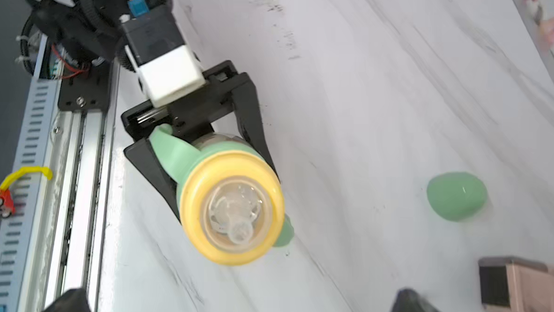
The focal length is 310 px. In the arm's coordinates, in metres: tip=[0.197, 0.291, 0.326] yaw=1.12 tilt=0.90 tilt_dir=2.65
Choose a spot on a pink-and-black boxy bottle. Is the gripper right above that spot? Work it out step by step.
Pink-and-black boxy bottle: pixel (528, 289)
Spot straight below the gripper: (224, 295)
Gap right in the image ≈ 0.331 m
Gap up in the image ≈ 0.010 m
Image right, in the arm's axes = (cos(yaw), sin(yaw)) = (cos(1.12), sin(1.12)) = (0.436, 0.900)
Image up, in the arm's axes = (-sin(yaw), cos(yaw)) = (-0.900, 0.436)
Move = gap right * image right + gap up * image up = 0.331 * (0.436, 0.900) + 0.010 * (-0.900, 0.436) = (0.135, 0.302) m
Target = tip + move = (0.197, 0.291) + (0.135, 0.302) = (0.332, 0.593) m
Distance to move = sqrt(0.135^2 + 0.302^2) = 0.331 m
Lined up (within 0.02 m)? 0.331 >= 0.02, so no
